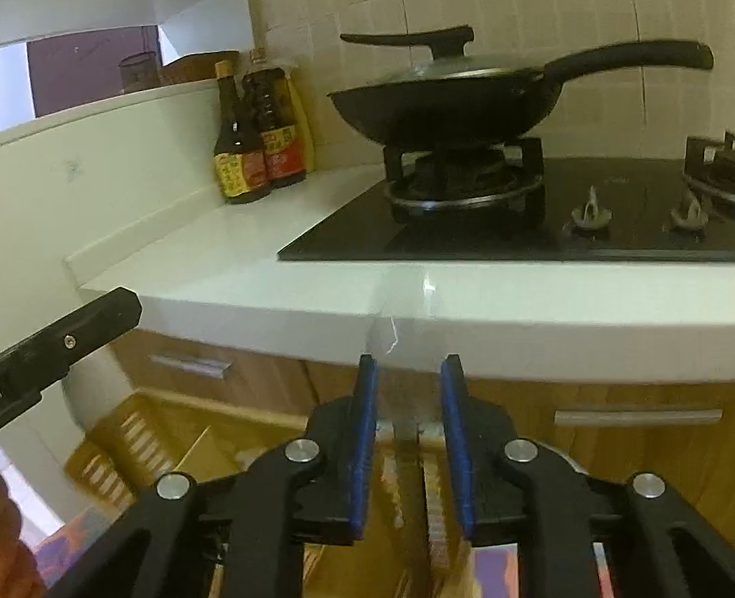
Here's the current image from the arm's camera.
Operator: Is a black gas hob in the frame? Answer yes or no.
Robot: yes
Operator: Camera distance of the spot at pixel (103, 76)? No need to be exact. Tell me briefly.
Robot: The spot at pixel (103, 76) lies at roughly 108 centimeters from the camera.
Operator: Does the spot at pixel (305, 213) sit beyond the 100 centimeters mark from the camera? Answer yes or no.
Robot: no
